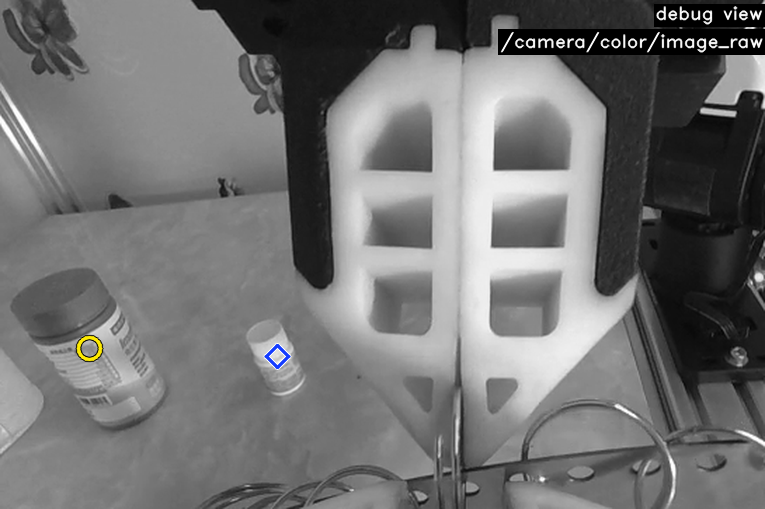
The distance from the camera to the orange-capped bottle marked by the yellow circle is 0.354 meters.
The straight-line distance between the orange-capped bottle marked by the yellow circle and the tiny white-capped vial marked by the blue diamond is 0.118 meters.
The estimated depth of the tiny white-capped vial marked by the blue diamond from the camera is 0.384 meters.
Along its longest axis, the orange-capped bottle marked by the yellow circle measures 0.116 meters.
